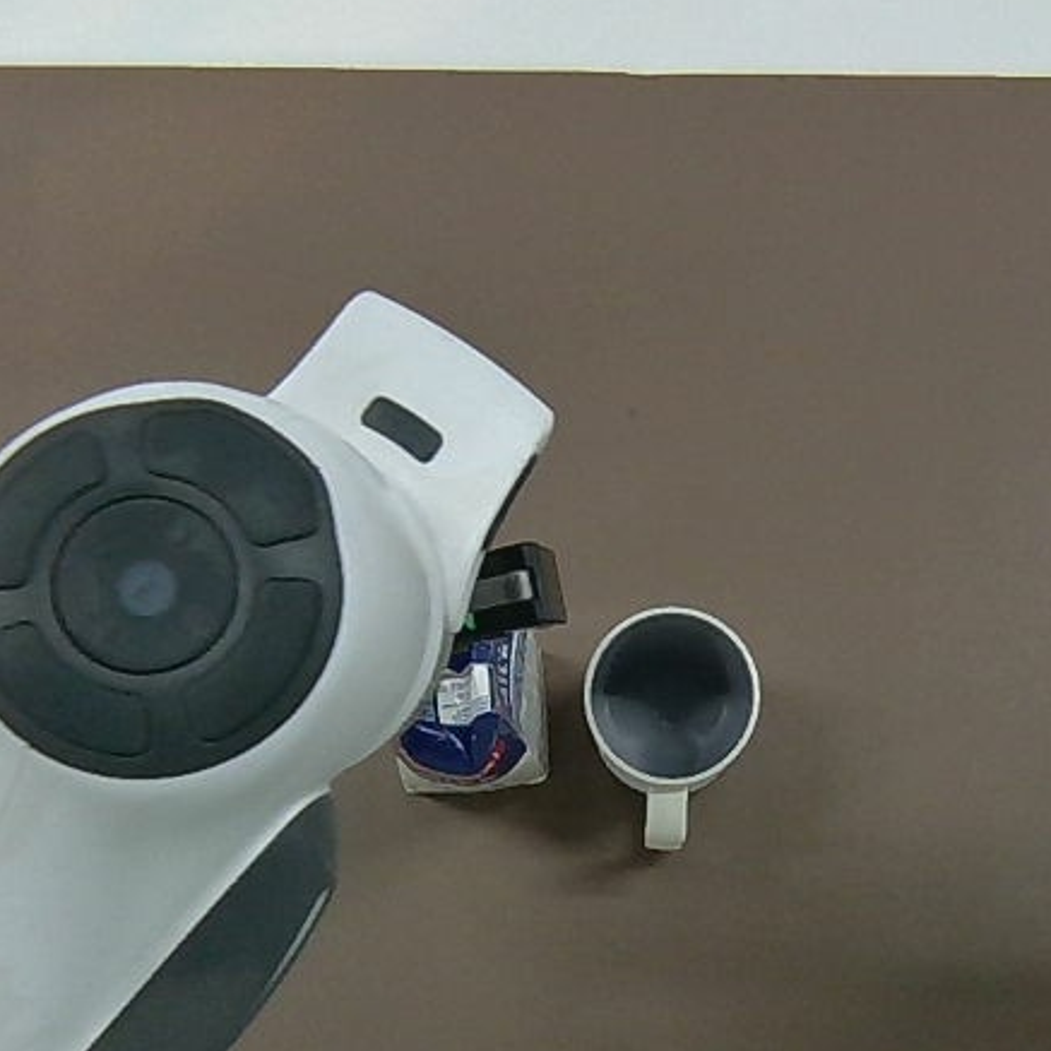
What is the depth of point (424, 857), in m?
0.849
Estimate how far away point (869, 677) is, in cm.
86.2
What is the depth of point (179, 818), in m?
0.305
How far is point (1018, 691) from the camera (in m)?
0.861
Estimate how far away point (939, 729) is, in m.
0.859
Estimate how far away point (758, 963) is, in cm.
84.6
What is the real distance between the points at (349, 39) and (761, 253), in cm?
25.6
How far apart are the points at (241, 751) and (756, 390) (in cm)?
63.1
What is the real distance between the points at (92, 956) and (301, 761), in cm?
5.6
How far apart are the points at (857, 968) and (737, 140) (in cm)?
44.9
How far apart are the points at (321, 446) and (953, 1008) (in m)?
0.601
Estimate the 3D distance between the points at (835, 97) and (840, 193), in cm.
5.5
